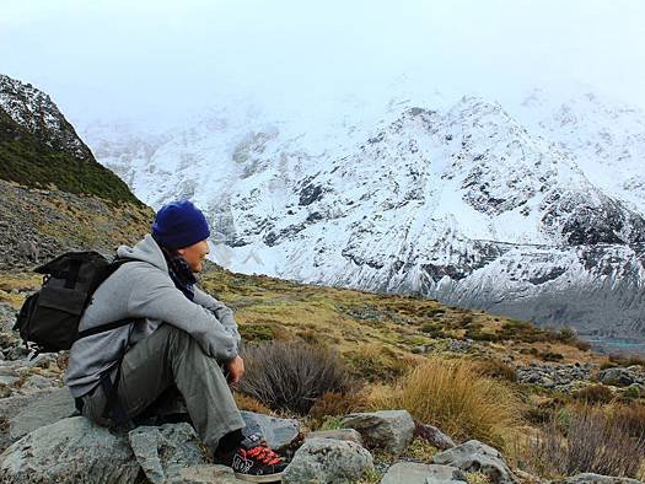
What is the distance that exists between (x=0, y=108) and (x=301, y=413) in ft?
158

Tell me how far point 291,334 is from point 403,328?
13147mm

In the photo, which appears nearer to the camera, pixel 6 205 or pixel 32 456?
pixel 32 456

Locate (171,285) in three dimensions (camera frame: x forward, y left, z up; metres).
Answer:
(3.89, 0.88, -0.25)

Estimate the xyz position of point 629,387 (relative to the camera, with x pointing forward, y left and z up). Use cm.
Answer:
(1801, -820, -389)

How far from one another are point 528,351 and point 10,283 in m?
18.8

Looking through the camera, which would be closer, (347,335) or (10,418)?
(10,418)

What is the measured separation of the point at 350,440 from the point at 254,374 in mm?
3077

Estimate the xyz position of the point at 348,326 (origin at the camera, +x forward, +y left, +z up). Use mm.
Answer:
(27117, -1039, -3393)

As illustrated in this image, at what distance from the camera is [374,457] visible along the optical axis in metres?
4.76

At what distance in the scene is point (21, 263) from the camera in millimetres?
25464

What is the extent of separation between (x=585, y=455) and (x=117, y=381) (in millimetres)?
4019

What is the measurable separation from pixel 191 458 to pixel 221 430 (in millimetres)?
443

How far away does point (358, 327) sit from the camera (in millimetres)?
27729

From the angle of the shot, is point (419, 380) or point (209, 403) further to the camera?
point (419, 380)

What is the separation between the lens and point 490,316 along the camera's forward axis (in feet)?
131

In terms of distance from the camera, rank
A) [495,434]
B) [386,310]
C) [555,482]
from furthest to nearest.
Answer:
1. [386,310]
2. [495,434]
3. [555,482]

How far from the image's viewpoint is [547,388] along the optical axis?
1684cm

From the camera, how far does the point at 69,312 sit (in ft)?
12.8

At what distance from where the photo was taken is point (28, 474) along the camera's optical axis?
387 centimetres

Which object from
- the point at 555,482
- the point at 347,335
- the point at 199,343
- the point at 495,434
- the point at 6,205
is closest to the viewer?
the point at 199,343

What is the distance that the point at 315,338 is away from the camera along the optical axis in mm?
19517

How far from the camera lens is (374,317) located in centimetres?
3417
